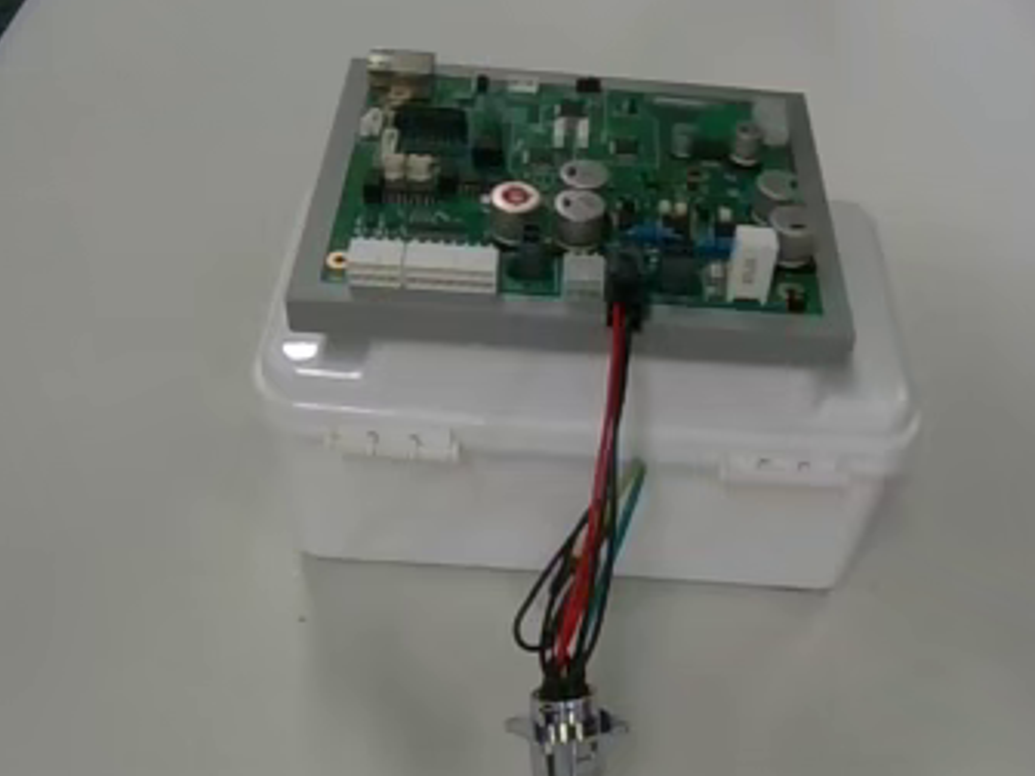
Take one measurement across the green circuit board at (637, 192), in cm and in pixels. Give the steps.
Physical size ≈ 17.2 cm
Edge pixels: (347, 172), (804, 204)
Apparent size = √((804 - 347)² + (204 - 172)²) = 458 px
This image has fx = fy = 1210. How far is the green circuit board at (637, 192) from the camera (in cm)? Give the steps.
Depth = focal length × physical size / apparent size = 1210 × 17.2 / 458 = 45.4 cm
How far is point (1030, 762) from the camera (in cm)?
48.8
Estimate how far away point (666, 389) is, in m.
0.44
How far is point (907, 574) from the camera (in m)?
0.55
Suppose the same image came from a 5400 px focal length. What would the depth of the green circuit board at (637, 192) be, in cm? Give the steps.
Depth = focal length × physical size / apparent size = 5400 × 17.2 / 458 = 202.8 cm
